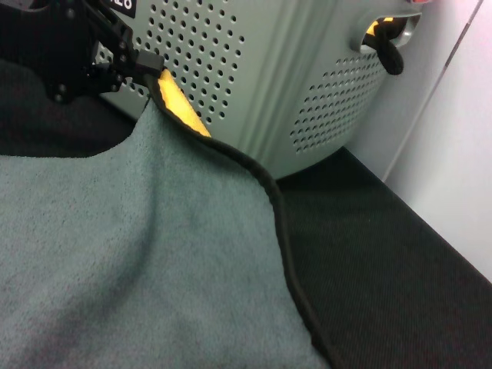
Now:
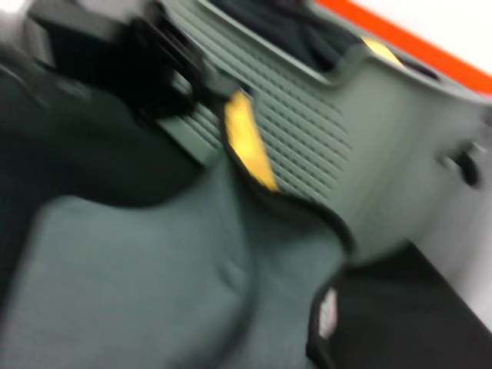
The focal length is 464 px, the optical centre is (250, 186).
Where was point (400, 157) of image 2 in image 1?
[306, 48]
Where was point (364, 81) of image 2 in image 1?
out of view
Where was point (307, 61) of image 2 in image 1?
out of view
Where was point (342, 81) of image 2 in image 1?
out of view
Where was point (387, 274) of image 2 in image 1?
[320, 188]
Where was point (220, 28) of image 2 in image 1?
out of view
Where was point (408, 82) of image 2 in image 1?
out of view
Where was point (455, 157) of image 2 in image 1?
[373, 44]
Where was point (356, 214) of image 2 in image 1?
[270, 125]
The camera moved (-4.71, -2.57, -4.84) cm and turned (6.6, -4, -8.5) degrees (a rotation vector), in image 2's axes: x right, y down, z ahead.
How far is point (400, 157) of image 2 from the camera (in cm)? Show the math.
Match in image 1: (306, 48)
Lens distortion: small
With the camera's turn undone = (306, 48) rotated by (-6.6, 4, 8.5) degrees = (353, 115)
Parallax in x = 353 - 400 = -47 px
Pixels from centre = 353 - 250 = 103 px
Depth = (focal length * move right - pixels from centre * move ahead) / parallax = (464 * (-4.71) - 103 * (-4.84)) / (-47) = (-2185.44 - (-498.52)) / (-47) = -1686.92 / (-47) = 35.9 cm
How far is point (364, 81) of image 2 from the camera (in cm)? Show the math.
Match in image 1: out of view, so can't triangulate
Depth ~ 35.5 cm
